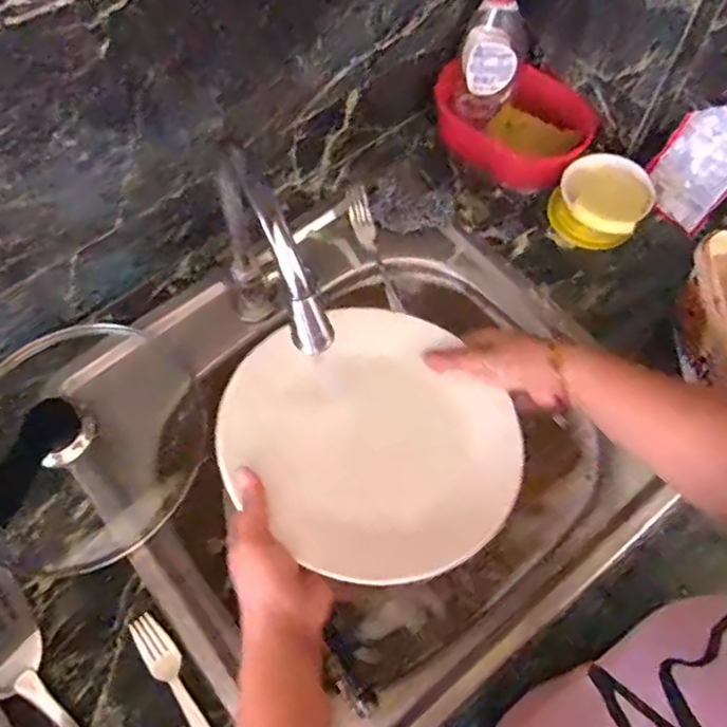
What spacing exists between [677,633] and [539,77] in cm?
64.1

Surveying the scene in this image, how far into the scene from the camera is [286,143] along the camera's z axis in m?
0.693

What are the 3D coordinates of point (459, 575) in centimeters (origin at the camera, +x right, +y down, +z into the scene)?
(8.6, 19.1, 58.5)

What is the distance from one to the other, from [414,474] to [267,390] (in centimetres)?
14.9

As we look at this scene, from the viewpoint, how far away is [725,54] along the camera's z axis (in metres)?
0.630

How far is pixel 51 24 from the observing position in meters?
0.457

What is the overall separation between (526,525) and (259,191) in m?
0.393

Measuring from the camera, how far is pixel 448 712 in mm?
529

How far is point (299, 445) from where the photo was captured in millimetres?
561

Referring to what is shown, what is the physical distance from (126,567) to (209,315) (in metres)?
0.294

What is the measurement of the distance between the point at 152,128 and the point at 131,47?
0.075 metres

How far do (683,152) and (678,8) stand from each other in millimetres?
163

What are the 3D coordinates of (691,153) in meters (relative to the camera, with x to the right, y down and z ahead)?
(0.355, -0.227, 0.702)

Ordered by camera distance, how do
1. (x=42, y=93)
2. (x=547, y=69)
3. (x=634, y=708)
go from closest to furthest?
(x=634, y=708) < (x=42, y=93) < (x=547, y=69)

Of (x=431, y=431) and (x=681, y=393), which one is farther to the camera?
(x=431, y=431)

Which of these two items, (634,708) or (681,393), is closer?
(634,708)

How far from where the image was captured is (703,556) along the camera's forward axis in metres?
0.567

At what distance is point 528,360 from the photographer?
57.0cm

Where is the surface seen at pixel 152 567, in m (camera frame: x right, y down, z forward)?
(-0.185, 0.179, 0.569)

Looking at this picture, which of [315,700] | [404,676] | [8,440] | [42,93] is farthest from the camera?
[8,440]

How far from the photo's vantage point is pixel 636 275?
716mm

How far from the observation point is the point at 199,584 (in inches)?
22.47

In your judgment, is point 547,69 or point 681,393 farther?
point 547,69
